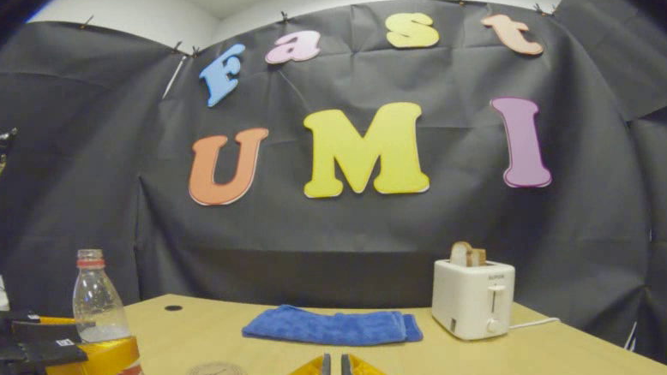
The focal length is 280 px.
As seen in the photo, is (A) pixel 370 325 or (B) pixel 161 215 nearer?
(A) pixel 370 325

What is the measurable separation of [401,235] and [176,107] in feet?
4.024

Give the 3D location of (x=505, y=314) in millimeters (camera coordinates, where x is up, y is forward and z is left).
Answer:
(-258, 426, -346)

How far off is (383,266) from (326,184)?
328 mm

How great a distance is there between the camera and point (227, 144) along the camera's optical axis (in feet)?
3.412

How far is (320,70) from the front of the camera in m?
1.013

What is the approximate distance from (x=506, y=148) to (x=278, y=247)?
2.516 feet

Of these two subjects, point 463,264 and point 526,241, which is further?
point 526,241

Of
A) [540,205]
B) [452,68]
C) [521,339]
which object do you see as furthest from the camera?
[452,68]

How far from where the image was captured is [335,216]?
83.3 centimetres

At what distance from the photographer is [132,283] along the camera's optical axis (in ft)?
3.191

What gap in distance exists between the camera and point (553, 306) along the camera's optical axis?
577 millimetres

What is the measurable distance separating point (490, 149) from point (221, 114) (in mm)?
1013

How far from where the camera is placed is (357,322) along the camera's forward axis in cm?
55.7

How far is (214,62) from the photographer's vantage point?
1.251m

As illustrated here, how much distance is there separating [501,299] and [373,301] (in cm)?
41.6

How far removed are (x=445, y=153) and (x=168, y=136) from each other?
1.139 metres

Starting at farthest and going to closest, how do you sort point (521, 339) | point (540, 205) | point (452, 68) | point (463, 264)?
point (452, 68), point (540, 205), point (463, 264), point (521, 339)

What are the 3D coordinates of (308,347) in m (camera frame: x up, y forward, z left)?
(-0.342, 0.457, 0.049)

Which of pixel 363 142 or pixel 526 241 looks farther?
pixel 363 142

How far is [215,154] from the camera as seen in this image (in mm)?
1043

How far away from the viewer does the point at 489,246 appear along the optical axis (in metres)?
0.693

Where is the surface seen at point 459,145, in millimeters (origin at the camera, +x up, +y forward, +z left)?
(158, 762, -361)
